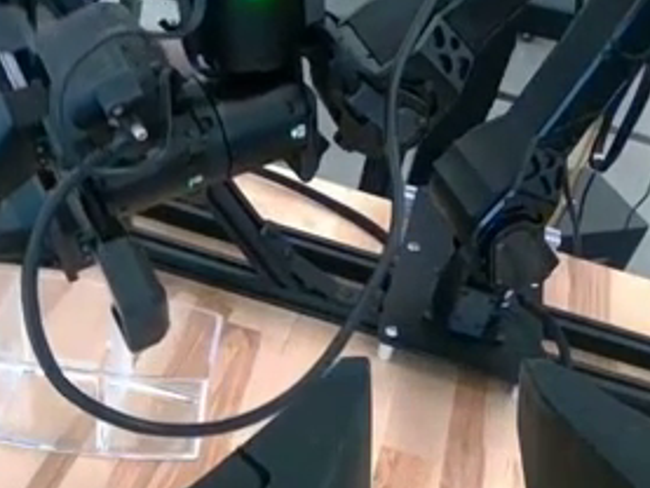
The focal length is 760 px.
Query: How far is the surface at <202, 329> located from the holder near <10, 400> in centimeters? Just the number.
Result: 13.7
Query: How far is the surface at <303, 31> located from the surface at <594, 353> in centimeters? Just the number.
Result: 38.2
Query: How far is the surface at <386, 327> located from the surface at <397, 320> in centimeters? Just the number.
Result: 1.3
